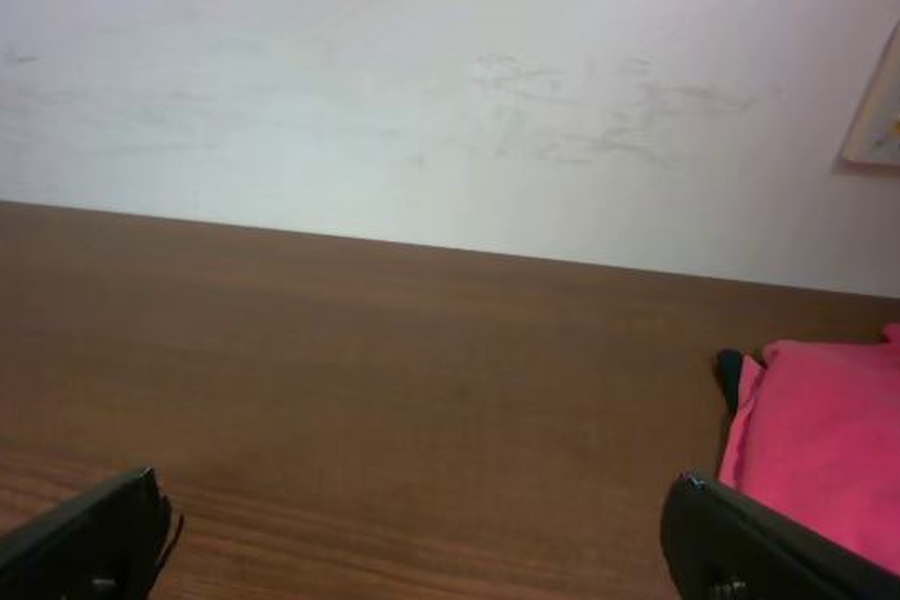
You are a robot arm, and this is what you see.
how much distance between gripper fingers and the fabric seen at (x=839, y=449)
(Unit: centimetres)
About 37.5 cm.
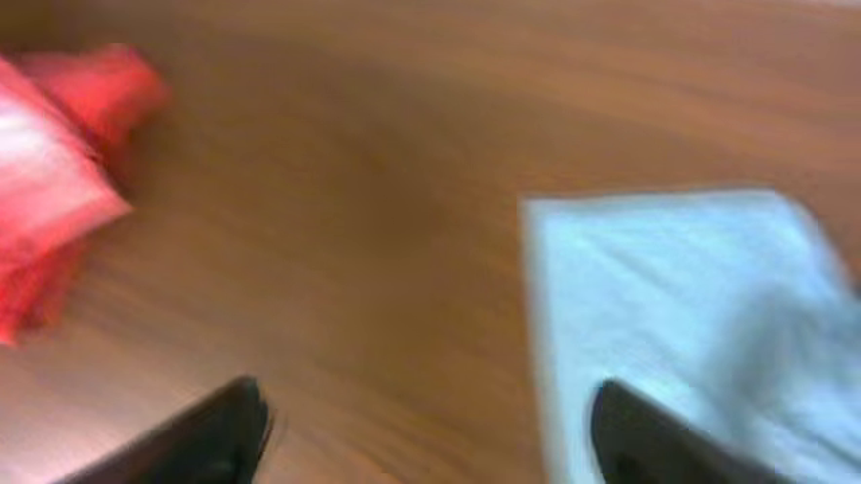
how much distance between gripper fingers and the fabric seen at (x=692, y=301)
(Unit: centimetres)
About 22.1 cm.
